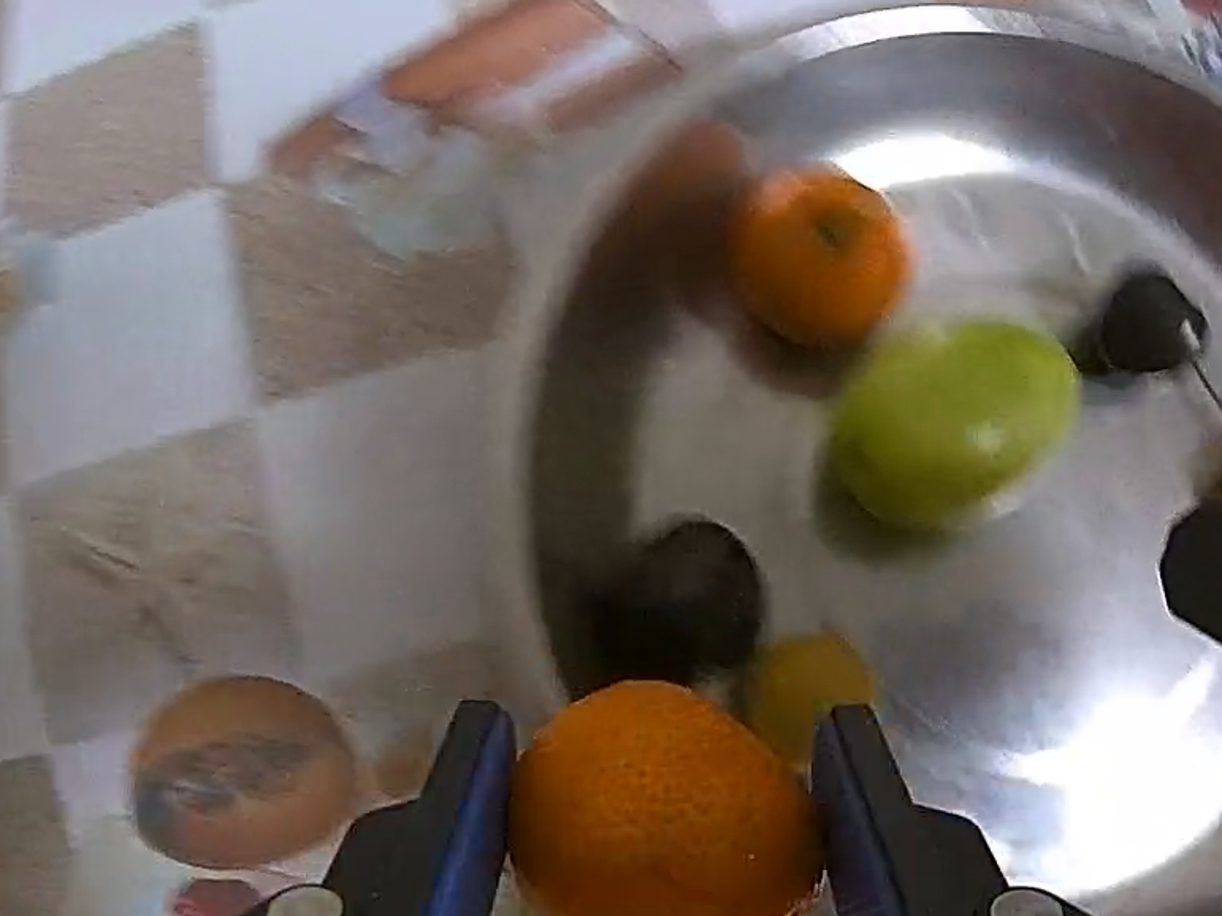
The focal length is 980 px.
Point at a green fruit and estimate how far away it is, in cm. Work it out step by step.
Position in the image: (948, 409)
Endpoints: (891, 338), (1006, 486)
Span in the image = √((1006 − 891)² + (486 − 338)²) = 187 px
Actual span ≈ 3.6 cm
Distance = focal length × actual span / span in the image = 980 × 3.6 / 187 = 18.9 cm
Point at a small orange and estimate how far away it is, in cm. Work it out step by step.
Position in the image: (815, 238)
Endpoints: (739, 212), (894, 302)
Span in the image = √((894 − 739)² + (302 − 212)²) = 179 px
Actual span ≈ 3.6 cm
Distance = focal length × actual span / span in the image = 980 × 3.6 / 179 = 19.7 cm
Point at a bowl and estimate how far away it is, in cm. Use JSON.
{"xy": [1132, 775], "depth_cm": 18.9}
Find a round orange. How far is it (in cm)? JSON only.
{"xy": [666, 839], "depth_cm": 9.4}
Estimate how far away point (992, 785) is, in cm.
18.8
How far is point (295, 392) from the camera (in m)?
0.205
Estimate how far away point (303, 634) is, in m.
0.191
